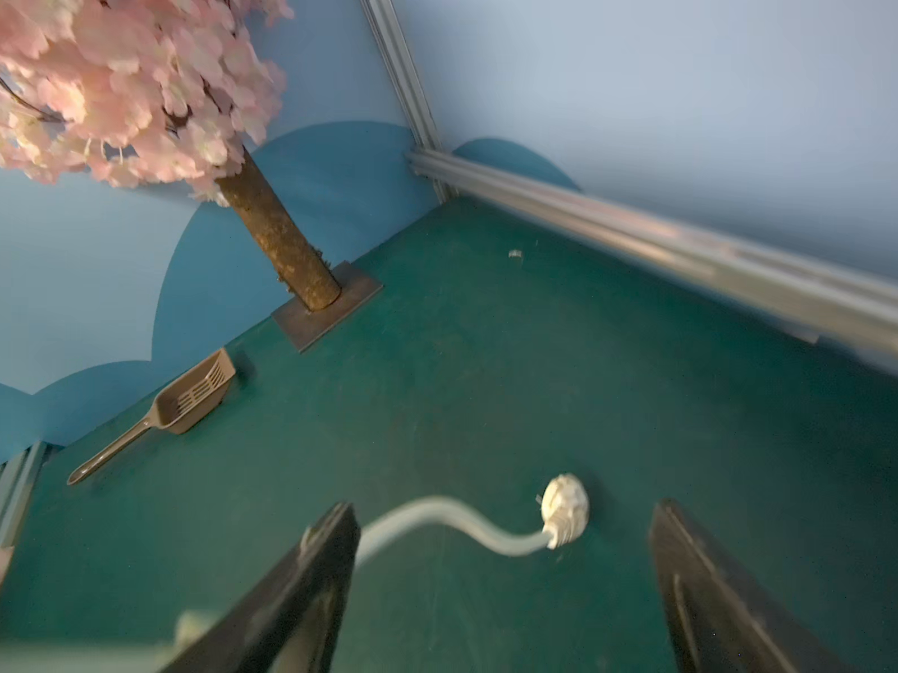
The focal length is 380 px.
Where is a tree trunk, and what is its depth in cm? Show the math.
Location: (250, 194)
Edges: (259, 246), (293, 222)
Apparent size = sqrt((293 - 259)**2 + (246 - 222)**2) = 42 px
True size ~ 5.4 cm
Distance from the camera = focal length * true size / apparent size = 380 * 5.4 / 42 = 48.9 cm
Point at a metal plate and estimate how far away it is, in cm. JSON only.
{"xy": [306, 326], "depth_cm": 58.2}
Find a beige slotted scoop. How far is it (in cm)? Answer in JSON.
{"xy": [183, 402], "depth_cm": 52.3}
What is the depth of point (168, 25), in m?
0.347
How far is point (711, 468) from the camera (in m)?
0.285
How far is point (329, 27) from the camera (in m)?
0.573
